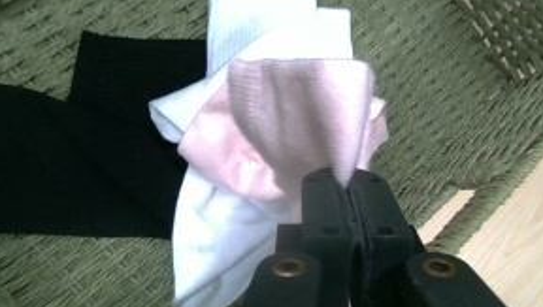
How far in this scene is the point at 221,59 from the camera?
0.262 metres

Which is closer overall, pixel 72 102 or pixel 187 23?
pixel 72 102

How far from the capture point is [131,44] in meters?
0.259

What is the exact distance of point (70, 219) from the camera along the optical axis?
0.238m

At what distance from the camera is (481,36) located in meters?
0.329

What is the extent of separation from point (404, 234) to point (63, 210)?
0.704ft

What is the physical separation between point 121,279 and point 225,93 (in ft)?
0.416

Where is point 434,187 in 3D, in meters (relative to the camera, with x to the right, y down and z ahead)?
(0.103, 0.021, 0.251)

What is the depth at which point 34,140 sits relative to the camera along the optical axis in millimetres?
230

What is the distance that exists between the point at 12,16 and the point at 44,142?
0.082 meters

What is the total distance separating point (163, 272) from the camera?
0.823ft

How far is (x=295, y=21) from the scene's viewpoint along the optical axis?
0.899 ft

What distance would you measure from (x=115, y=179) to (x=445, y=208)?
0.237 meters

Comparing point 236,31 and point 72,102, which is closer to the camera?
point 72,102

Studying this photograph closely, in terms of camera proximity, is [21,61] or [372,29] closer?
[21,61]

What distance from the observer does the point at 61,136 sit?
229 millimetres

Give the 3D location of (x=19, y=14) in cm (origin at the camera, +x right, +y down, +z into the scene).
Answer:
(-14.6, -8.1, 25.4)
